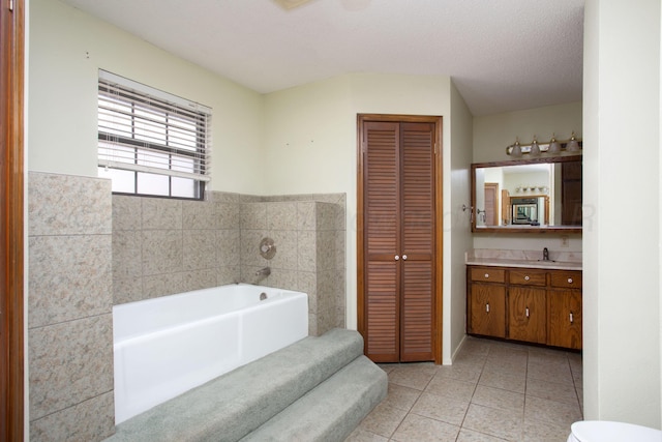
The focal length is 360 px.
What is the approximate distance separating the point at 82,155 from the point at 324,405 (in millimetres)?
2062

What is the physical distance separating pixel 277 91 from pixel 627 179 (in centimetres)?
282

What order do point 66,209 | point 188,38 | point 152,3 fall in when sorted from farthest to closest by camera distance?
1. point 188,38
2. point 152,3
3. point 66,209

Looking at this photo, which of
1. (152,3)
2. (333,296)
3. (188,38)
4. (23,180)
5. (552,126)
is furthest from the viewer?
(552,126)

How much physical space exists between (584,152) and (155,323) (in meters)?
2.97

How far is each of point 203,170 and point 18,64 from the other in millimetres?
1868

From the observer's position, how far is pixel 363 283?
3070mm

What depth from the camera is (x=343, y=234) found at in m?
3.06

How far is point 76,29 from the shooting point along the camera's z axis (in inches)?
83.0

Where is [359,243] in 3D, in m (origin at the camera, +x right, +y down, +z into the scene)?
(0.24, 0.20, 3.05)

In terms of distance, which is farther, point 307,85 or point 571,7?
point 307,85

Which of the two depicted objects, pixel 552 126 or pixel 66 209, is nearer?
pixel 66 209

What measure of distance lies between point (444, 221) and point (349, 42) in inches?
64.0

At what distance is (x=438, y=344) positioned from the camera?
3.11 m

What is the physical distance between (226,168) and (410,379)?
2.35 metres

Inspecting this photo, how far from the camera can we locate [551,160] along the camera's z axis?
3787 mm

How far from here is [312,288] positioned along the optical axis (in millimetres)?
2773

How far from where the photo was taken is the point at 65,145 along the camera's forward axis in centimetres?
205

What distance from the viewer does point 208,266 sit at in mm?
2932

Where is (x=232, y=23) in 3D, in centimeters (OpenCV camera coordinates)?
(-64, -127, 229)

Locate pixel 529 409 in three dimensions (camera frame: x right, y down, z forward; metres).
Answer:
(1.32, 1.25, 2.37)

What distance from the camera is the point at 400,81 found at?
3066mm
